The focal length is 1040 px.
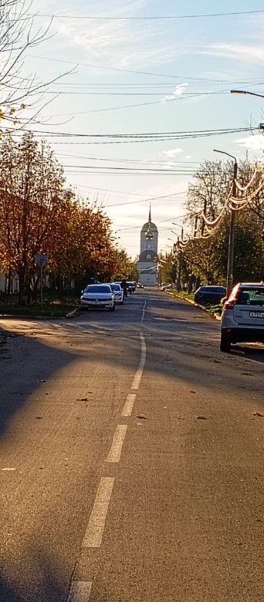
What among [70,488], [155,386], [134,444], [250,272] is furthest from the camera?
[250,272]

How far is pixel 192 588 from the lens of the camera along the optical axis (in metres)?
5.72

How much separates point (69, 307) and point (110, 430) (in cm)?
4529

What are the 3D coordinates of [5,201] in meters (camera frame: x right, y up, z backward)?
(-6.48, 5.07, -53.38)

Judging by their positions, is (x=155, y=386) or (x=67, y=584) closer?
(x=67, y=584)

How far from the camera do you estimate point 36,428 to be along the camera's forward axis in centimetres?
1125

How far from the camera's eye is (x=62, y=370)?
18502mm

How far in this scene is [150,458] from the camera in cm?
967

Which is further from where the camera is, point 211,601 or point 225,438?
point 225,438

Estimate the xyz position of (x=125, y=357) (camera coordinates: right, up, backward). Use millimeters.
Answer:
(-137, -1186, -21851)

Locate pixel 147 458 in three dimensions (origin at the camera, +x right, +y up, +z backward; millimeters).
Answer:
(146, -1452, -9662)

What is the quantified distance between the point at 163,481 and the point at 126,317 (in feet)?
126

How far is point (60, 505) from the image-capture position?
7660 millimetres

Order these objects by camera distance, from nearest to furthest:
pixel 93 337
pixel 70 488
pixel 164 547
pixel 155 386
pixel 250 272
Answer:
1. pixel 164 547
2. pixel 70 488
3. pixel 155 386
4. pixel 93 337
5. pixel 250 272

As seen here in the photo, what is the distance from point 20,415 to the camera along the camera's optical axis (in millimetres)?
12245

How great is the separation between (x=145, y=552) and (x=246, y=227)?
201 ft

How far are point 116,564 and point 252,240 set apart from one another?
58930mm

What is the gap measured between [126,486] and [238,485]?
0.94 metres

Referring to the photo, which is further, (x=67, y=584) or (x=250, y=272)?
(x=250, y=272)

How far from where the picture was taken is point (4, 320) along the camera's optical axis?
134ft

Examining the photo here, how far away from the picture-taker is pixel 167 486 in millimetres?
8442

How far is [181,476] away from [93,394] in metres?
5.94

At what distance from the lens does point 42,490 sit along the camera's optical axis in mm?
8154
